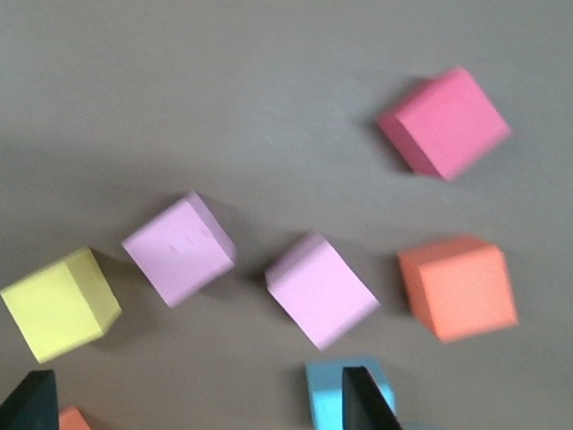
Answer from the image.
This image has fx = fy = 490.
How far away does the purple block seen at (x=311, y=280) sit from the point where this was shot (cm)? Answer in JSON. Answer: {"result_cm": 36.7}
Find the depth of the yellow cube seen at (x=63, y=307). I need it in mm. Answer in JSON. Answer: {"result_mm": 376}
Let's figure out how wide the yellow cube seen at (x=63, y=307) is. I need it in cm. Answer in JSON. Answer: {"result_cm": 7.5}
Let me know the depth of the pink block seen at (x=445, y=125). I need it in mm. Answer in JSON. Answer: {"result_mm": 356}
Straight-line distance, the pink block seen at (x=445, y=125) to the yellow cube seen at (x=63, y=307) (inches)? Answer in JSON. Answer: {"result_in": 12.6}
